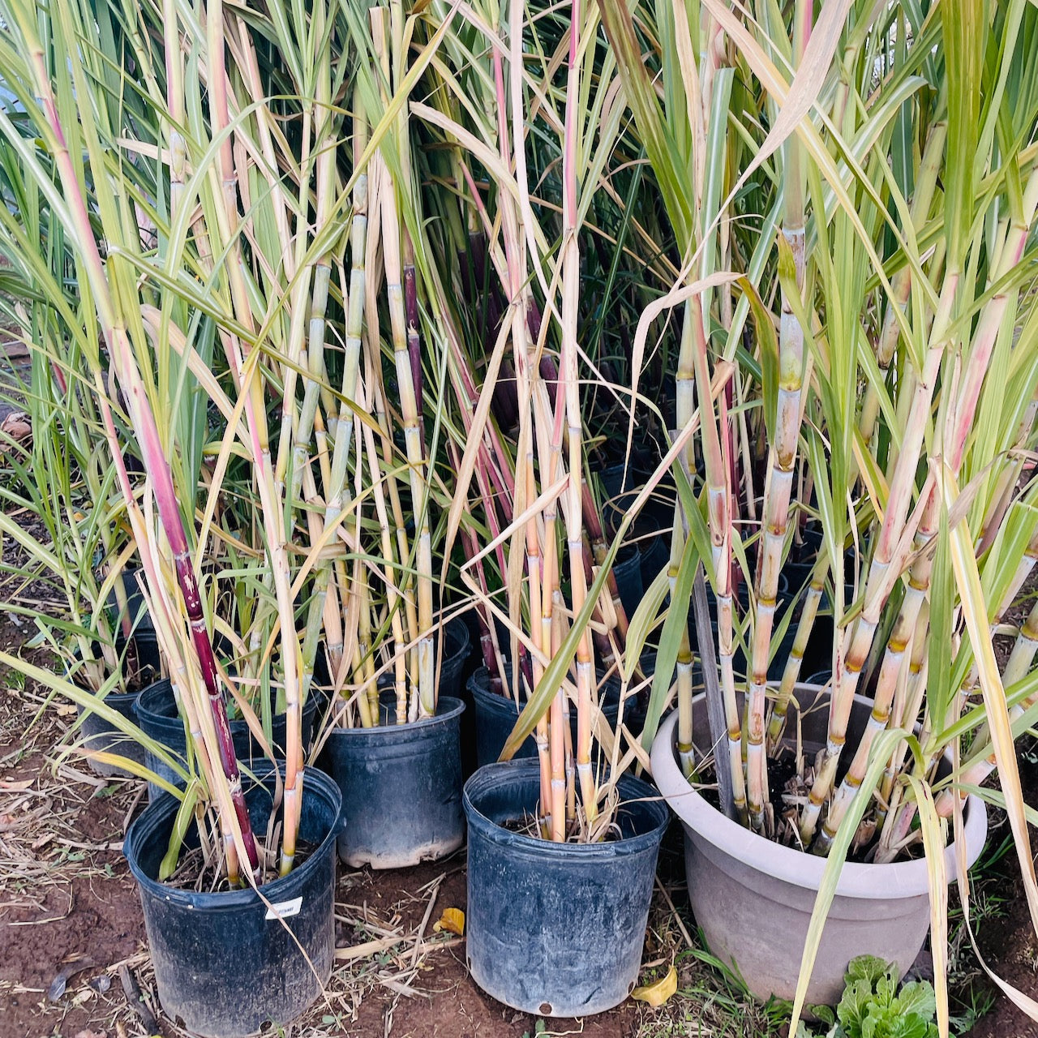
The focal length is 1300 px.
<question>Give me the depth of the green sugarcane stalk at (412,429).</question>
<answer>around 6.5 feet</answer>
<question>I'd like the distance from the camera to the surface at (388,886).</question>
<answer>around 7.3 feet</answer>
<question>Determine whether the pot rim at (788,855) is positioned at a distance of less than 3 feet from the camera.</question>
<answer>no</answer>
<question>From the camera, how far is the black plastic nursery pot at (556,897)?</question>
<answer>around 6.1 feet</answer>
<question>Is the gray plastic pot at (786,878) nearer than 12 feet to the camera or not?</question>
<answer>yes</answer>
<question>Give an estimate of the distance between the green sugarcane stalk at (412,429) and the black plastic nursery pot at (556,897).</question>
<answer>around 2.4 feet</answer>
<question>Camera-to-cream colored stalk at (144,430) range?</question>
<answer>around 5.3 feet</answer>
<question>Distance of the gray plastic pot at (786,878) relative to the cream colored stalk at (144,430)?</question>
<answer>around 3.4 feet</answer>
